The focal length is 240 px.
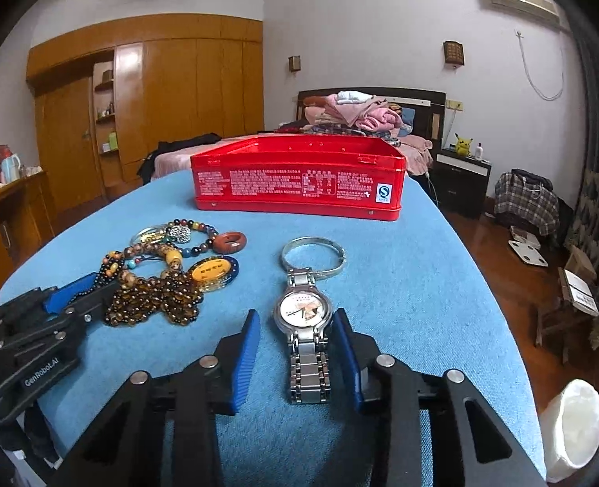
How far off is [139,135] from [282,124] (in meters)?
2.06

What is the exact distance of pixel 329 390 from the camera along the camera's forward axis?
0.275ft

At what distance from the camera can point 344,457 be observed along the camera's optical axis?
6.1 cm

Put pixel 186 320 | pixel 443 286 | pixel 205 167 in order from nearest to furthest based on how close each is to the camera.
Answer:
pixel 186 320, pixel 443 286, pixel 205 167

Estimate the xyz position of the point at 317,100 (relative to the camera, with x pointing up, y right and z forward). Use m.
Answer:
(1.207, 0.158, 1.780)

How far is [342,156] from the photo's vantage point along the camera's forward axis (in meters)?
0.22

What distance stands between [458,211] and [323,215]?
191.5cm

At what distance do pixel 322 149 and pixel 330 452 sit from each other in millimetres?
443

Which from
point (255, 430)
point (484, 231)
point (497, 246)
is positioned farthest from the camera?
point (484, 231)

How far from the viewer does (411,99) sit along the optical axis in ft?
6.11

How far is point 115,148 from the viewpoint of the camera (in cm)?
220.7

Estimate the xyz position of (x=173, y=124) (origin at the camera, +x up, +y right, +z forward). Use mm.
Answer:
(1610, -1663, 2602)

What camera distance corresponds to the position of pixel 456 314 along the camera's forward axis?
0.12 meters

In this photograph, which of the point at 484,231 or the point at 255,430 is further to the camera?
the point at 484,231

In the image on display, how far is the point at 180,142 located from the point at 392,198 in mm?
1890

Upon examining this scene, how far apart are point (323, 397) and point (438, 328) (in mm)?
77

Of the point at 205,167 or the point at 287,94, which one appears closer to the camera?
the point at 205,167

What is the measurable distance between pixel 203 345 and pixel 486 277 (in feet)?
4.30

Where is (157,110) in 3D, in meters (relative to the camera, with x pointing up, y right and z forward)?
(1.744, -1.811, 2.361)

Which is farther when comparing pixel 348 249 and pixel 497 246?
pixel 497 246

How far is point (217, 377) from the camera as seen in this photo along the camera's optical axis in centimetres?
6.6

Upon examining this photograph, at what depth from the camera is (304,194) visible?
24.5 cm

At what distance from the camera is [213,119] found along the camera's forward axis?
2.99 metres
